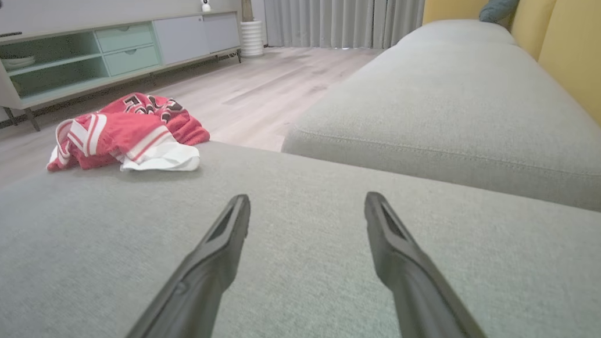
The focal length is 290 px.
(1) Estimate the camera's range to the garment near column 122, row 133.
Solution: That's 0.350 meters.
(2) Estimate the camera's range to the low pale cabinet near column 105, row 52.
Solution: That's 1.904 meters.
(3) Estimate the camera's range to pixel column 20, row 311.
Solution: That's 0.182 meters.
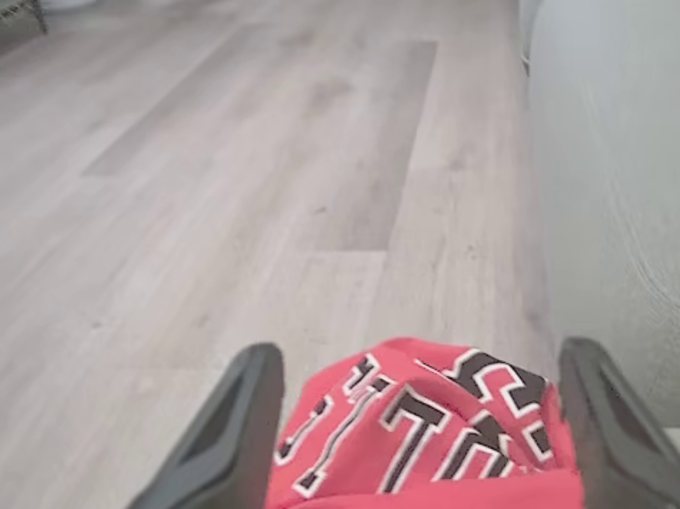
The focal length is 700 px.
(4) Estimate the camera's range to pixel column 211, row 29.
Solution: That's 2.614 meters.
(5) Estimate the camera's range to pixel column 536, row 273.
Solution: That's 1.081 meters.
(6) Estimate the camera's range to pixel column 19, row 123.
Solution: That's 1.963 meters.
